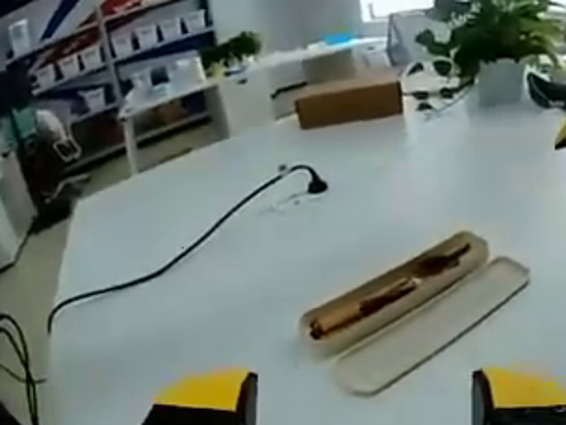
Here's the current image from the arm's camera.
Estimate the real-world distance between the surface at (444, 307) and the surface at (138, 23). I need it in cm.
The distance is about 590.5 centimetres.
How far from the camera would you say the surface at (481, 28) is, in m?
Maybe 0.844 metres.
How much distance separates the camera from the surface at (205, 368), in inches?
16.2 inches.
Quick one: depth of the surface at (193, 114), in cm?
It's about 533.7 centimetres away.
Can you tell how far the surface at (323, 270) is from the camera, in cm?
Somewhere near 51.2 centimetres.
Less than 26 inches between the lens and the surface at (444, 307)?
Yes.
